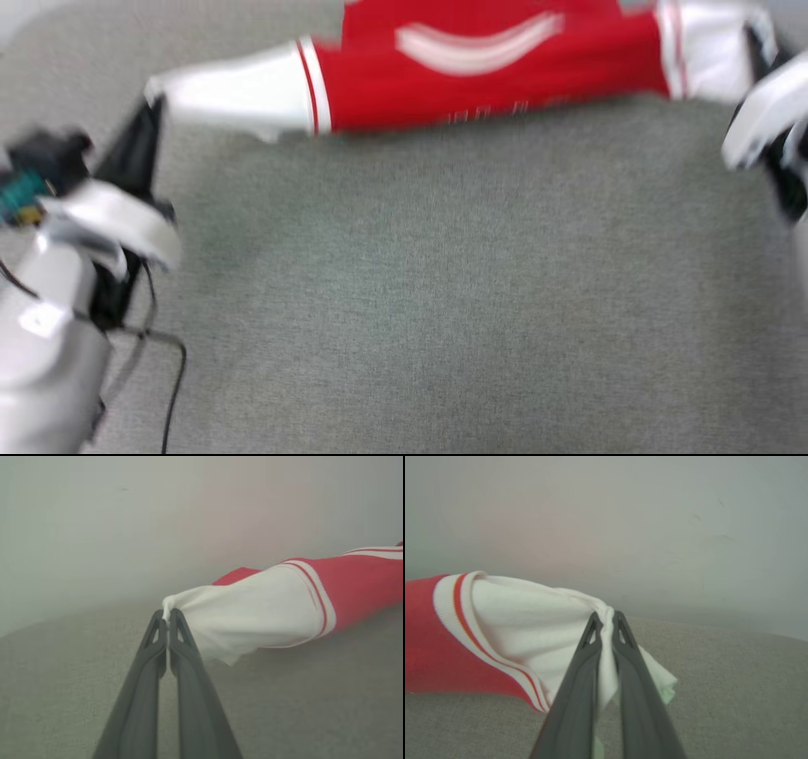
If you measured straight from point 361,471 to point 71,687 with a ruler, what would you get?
66.1 cm.
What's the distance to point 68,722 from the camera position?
19.4 cm.
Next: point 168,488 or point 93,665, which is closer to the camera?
Point 93,665.
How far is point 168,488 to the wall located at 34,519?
26.9 cm.
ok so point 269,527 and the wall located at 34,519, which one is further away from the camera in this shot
Point 269,527.
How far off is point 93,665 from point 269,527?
44.5 cm.
